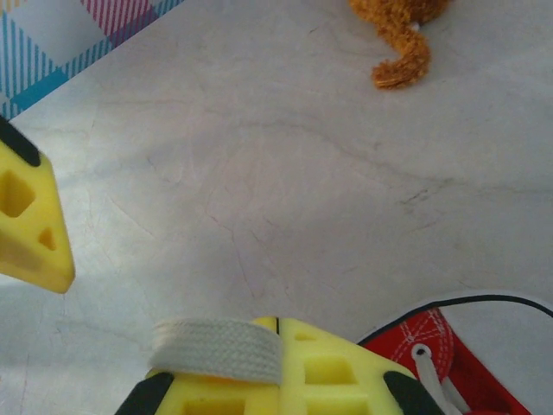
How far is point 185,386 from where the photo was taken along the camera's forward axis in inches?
2.38

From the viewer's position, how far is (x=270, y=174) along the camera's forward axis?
30.0 cm

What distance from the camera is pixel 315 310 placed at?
0.768 ft

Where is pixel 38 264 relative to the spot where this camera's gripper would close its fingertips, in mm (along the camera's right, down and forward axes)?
(-69, -19, 4)

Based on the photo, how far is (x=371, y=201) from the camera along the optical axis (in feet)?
0.86

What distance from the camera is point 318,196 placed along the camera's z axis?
0.28 metres

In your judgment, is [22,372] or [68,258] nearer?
[68,258]

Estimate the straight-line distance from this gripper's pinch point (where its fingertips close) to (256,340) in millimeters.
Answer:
21

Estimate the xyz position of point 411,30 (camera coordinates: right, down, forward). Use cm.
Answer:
(12.9, -16.5, 31.2)

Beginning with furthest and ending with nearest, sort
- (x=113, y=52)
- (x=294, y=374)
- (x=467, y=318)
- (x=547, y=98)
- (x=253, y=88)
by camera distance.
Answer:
(x=113, y=52) > (x=253, y=88) > (x=547, y=98) > (x=467, y=318) > (x=294, y=374)

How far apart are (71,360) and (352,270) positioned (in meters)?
0.23

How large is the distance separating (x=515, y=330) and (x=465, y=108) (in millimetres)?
189

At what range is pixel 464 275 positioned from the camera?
22.0cm

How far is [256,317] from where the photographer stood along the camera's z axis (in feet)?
0.80

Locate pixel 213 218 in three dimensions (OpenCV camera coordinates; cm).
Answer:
(-5.0, 0.8, 29.3)

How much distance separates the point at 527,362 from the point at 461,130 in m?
0.18

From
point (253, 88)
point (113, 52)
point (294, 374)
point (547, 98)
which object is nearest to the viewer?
point (294, 374)

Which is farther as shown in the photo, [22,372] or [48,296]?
[48,296]

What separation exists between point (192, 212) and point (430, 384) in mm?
220

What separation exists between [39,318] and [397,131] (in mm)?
347

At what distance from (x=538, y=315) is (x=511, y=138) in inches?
5.90

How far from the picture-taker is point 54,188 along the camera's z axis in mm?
105

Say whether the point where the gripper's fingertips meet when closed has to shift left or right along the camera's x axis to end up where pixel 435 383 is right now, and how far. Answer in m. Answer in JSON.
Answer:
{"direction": "right", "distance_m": 0.076}

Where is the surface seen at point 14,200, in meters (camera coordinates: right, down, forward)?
(-0.075, -0.003, 0.098)

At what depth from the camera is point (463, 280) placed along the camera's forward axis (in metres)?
0.22

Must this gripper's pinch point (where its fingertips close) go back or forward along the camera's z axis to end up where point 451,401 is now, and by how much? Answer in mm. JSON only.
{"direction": "forward", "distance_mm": 66}

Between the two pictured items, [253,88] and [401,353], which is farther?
[253,88]
